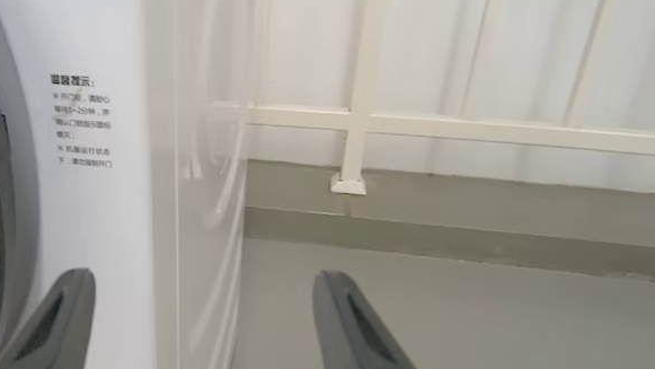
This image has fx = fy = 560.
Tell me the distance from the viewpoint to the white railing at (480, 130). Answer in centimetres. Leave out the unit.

127.2

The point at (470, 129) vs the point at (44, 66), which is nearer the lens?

point at (44, 66)

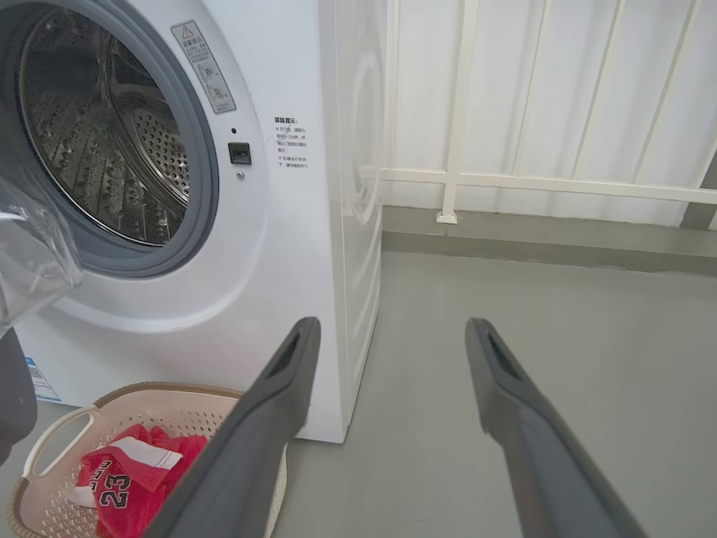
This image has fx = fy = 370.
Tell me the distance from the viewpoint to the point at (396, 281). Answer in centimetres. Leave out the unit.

113.1

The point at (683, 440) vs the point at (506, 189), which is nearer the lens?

point at (683, 440)

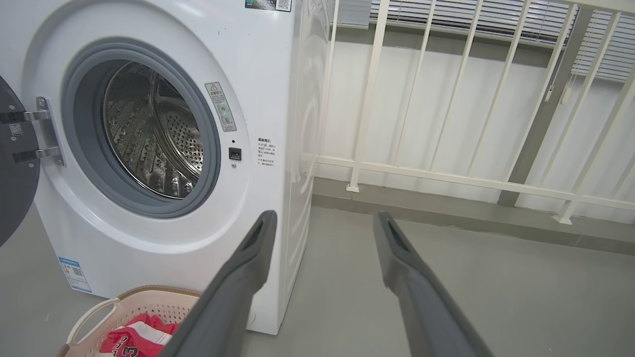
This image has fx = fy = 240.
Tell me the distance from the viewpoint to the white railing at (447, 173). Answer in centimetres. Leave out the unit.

140.1

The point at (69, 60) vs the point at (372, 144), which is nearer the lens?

point at (69, 60)

